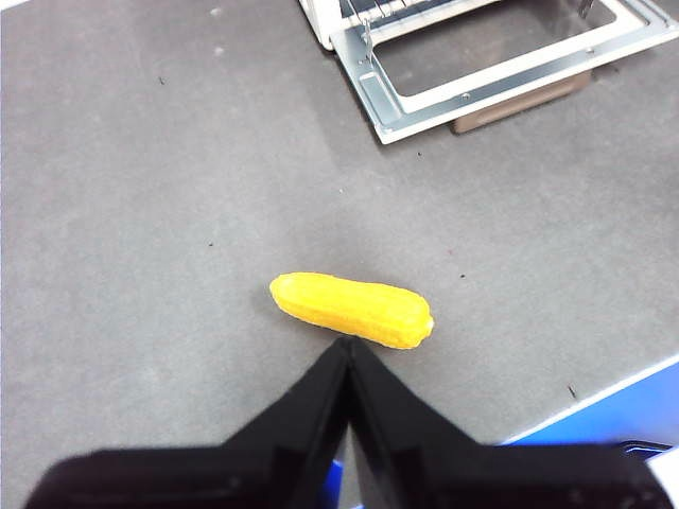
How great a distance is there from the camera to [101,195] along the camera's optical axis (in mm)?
501

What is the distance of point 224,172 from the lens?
1.613 ft

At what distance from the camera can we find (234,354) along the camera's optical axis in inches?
15.67

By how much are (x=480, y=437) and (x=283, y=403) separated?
288 mm

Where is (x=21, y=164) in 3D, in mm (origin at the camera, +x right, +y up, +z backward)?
(-364, 101, -541)

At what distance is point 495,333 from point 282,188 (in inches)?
9.42

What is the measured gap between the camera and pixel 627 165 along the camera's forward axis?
42.1 centimetres

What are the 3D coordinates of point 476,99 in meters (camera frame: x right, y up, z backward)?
(0.112, 0.135, -0.417)

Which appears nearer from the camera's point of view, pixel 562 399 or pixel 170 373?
pixel 562 399

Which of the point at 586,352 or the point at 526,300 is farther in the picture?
the point at 526,300

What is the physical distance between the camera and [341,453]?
0.107 meters

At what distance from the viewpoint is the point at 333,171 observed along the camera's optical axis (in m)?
0.471

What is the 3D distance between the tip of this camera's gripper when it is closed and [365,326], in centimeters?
23.5

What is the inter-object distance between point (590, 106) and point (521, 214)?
0.452ft

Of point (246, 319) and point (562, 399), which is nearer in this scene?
point (562, 399)

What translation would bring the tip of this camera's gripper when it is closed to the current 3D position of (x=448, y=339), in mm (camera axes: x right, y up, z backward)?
(78, -37, -253)

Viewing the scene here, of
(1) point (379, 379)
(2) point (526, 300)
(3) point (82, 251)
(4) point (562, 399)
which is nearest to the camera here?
(1) point (379, 379)

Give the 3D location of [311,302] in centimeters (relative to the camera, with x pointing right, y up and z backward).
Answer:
(-2.8, -3.7, -37.0)

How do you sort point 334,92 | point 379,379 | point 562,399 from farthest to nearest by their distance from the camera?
point 334,92 → point 562,399 → point 379,379

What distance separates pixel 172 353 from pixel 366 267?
17.9 centimetres

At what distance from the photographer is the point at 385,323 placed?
1.145 feet

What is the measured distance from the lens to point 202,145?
51.3cm

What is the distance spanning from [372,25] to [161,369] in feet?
1.290

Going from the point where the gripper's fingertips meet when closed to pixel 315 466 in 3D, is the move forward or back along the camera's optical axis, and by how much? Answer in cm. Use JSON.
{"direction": "back", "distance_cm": 4.3}

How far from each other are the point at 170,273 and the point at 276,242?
0.102m

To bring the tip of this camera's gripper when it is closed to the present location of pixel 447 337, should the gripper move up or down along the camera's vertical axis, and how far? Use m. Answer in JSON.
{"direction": "down", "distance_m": 0.035}

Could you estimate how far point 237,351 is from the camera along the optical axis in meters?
0.399
